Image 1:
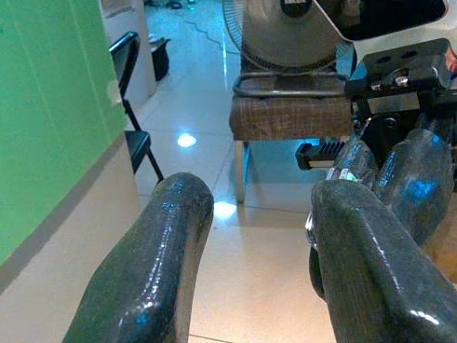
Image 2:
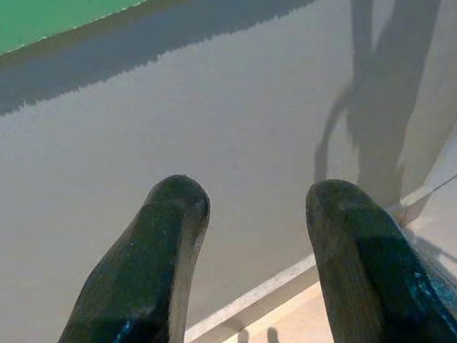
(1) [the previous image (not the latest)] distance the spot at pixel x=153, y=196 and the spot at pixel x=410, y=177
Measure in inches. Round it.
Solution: 4 inches
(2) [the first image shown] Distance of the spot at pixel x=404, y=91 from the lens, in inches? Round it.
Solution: 6 inches
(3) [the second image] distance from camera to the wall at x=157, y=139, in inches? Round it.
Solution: 12 inches
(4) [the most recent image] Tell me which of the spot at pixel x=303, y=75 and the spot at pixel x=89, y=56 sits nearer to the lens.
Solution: the spot at pixel x=89, y=56
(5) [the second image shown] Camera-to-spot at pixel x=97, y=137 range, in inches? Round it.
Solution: 10 inches
